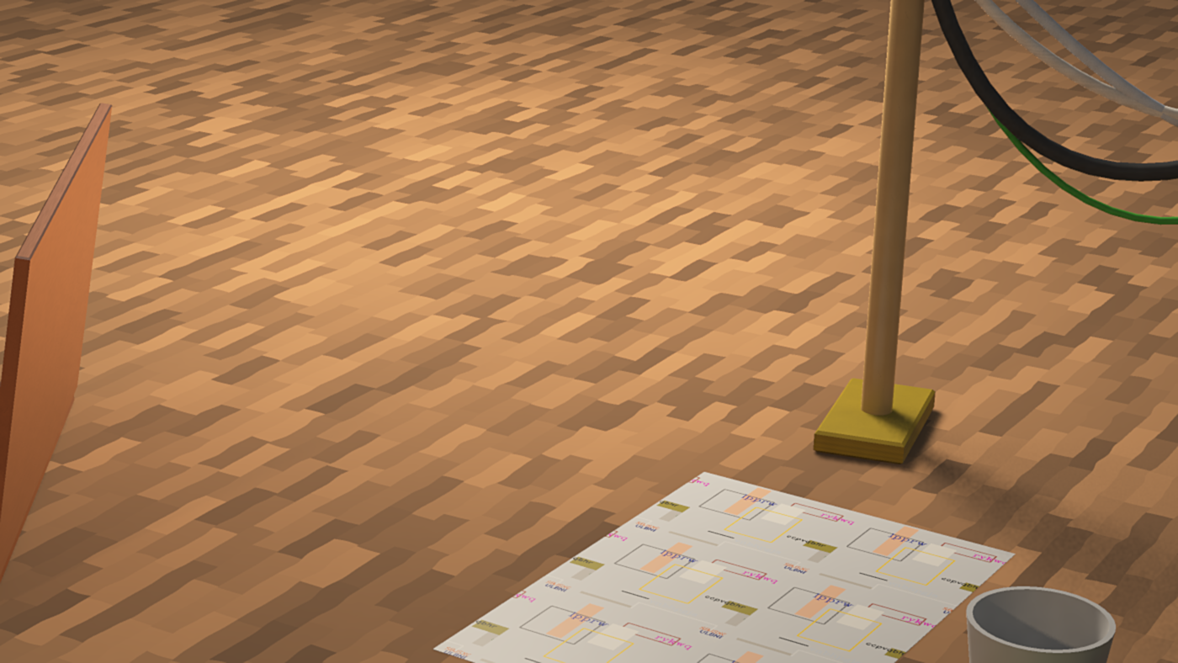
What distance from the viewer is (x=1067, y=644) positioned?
121.5 centimetres

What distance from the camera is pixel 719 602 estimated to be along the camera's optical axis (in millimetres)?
1367

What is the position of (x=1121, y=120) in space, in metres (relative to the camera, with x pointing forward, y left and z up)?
(2.413, -0.526, 0.208)

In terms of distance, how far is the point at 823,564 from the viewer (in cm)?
141.8

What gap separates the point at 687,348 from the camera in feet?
5.758

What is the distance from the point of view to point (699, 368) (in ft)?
5.637

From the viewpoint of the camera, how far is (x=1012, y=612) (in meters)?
1.218

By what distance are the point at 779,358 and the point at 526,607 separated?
446 mm

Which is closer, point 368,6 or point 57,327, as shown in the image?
point 57,327

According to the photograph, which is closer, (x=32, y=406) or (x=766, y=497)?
(x=32, y=406)

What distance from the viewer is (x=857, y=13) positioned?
2.844 metres

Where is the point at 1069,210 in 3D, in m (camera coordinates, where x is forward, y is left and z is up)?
(2.113, -0.416, 0.104)

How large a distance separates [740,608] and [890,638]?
8.6cm

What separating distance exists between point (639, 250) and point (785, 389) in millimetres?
320

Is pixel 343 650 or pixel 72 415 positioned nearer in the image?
pixel 343 650

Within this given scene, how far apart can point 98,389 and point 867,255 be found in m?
0.655

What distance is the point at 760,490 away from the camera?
1517mm

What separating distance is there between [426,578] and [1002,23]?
0.493 metres

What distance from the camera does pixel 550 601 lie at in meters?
1.361

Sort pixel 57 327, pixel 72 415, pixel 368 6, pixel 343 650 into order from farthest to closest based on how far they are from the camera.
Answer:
pixel 368 6 → pixel 72 415 → pixel 57 327 → pixel 343 650

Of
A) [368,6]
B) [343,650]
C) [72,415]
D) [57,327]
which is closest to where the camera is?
[343,650]

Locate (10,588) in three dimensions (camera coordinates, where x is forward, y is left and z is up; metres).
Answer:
(1.355, 0.321, -0.143)

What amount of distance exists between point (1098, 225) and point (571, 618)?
890mm
